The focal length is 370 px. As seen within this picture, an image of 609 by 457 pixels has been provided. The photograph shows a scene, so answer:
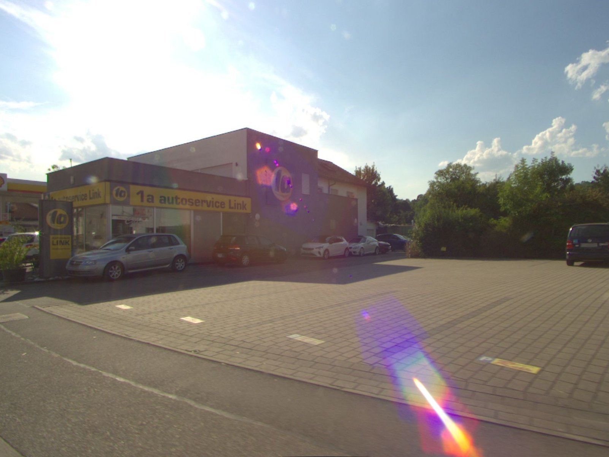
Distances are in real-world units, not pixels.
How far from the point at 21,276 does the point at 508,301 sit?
14.0 metres

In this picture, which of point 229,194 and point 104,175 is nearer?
point 104,175

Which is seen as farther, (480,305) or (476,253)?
(476,253)

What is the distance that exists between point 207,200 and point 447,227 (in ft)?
44.9

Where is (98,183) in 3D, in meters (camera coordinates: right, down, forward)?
(-7.99, -1.68, 14.94)

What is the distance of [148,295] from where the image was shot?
9653mm

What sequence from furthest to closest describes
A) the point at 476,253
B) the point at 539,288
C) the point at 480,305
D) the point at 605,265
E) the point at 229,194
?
the point at 476,253, the point at 229,194, the point at 605,265, the point at 539,288, the point at 480,305

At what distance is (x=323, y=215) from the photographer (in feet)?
85.5

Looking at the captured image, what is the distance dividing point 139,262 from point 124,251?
604mm

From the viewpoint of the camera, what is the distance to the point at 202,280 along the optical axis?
1252cm

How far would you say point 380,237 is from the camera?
1410 inches

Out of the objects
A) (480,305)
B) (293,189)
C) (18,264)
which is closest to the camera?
(480,305)

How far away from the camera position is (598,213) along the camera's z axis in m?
17.5

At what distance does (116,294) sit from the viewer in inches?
392

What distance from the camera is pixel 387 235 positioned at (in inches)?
1709

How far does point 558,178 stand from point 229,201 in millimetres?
23339

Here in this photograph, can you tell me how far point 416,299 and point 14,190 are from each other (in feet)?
102

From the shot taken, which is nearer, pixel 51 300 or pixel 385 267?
pixel 51 300

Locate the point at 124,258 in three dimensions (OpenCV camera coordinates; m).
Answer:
(-6.11, 0.97, 13.00)

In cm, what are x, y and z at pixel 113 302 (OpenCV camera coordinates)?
(-437, 163, 876)

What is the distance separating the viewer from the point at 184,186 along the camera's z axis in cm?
1741

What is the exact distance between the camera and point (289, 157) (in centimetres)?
2324

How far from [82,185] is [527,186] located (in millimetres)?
21706
